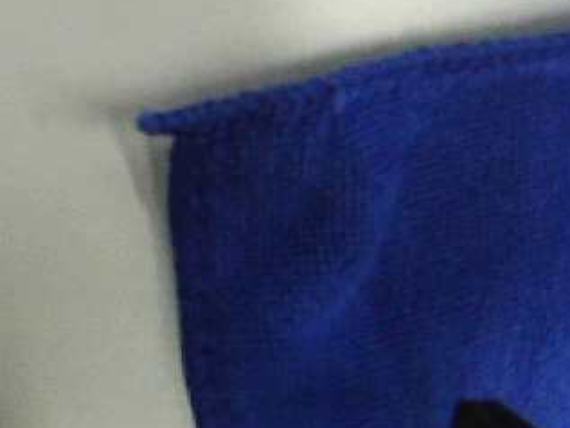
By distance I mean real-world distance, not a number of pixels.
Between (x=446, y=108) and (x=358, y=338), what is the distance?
36 millimetres

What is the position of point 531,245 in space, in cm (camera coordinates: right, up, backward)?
(3.6, -0.5, -13.7)

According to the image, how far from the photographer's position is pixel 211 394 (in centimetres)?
12.8

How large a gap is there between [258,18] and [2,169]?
3.9cm

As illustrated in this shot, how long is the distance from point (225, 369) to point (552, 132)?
0.058m

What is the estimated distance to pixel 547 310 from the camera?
14.1 cm

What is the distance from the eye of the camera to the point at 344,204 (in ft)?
0.415

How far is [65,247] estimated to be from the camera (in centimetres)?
11.7

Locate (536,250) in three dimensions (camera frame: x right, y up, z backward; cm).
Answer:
(3.7, -0.6, -13.8)

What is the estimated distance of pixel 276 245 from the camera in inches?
4.93

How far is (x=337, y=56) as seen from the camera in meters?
0.124

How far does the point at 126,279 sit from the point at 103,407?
0.063ft

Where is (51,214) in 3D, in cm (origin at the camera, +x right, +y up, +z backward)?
(-3.1, 0.0, -11.6)

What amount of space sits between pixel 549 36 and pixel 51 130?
0.070m

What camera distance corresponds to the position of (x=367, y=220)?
0.128 m

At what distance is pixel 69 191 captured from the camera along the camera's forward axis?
0.380 ft

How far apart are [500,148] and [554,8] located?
0.069 feet

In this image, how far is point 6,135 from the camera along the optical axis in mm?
112
